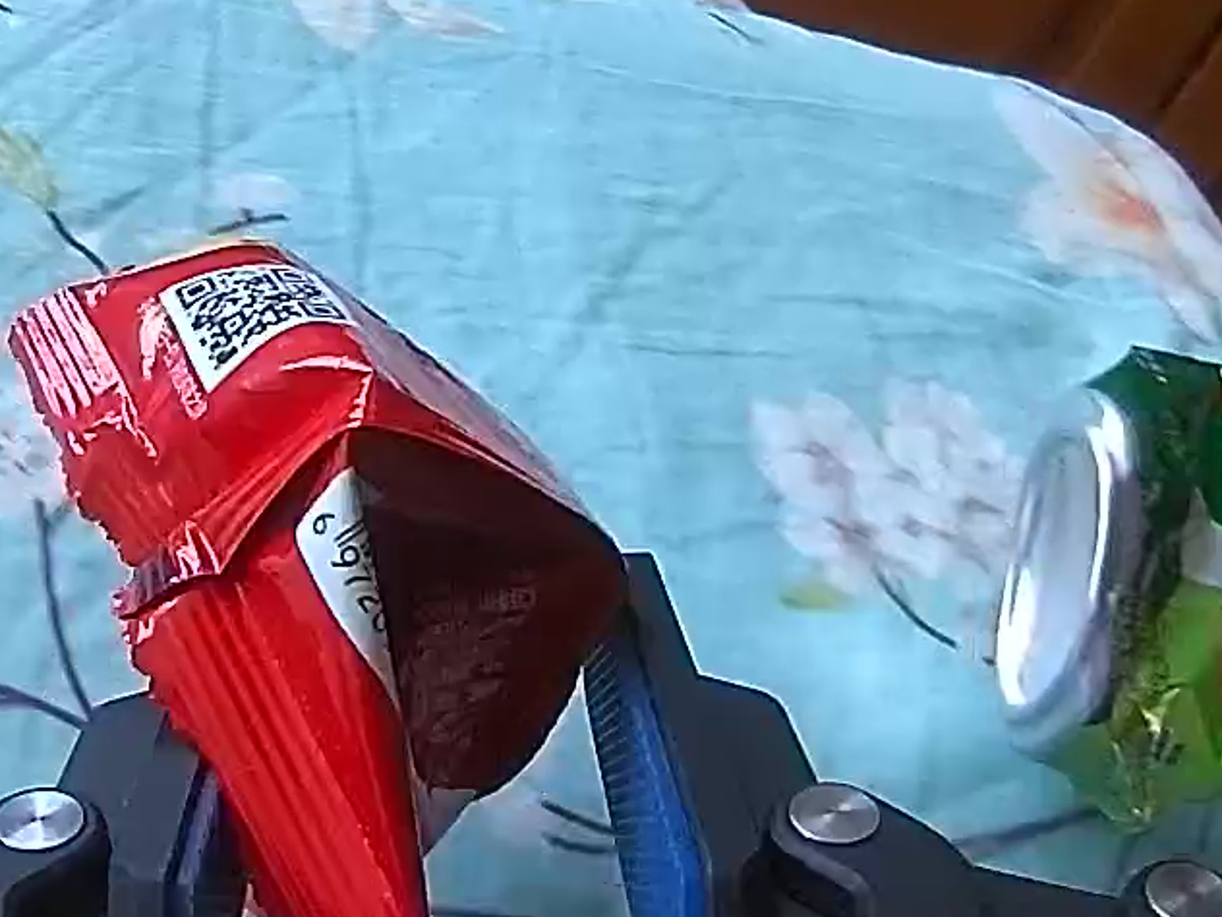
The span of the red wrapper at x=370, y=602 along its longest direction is 55 millimeters.
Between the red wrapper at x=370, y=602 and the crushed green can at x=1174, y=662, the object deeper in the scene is the crushed green can.
